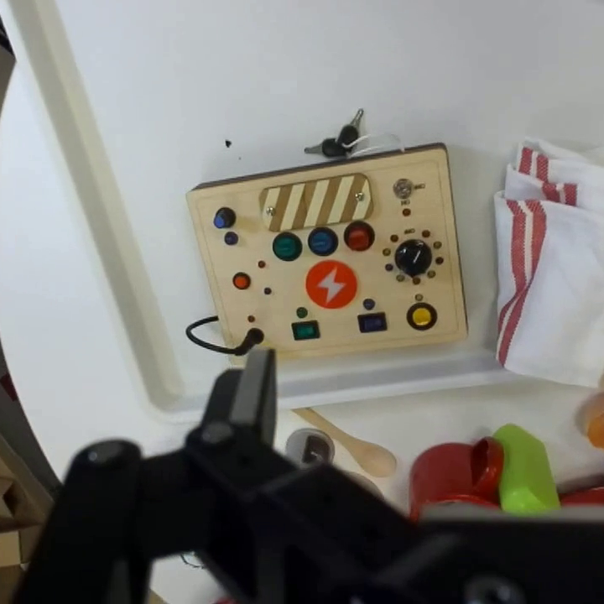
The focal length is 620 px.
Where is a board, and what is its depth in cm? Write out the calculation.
Pixel: (372, 278)
Edge pixels: (208, 283), (456, 240)
Span in pixels = √((456 − 208)² + (283 − 240)²) = 252 px
True span ≈ 19.4 cm
Distance = focal length × true span ÷ span in pixels = 620 × 19.4 ÷ 252 = 47.7 cm
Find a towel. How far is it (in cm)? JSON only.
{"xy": [564, 282], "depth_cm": 41.0}
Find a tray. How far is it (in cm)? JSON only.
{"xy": [290, 75], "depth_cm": 44.5}
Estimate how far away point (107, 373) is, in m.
0.583
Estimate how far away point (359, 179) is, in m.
0.434
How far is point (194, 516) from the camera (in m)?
0.114
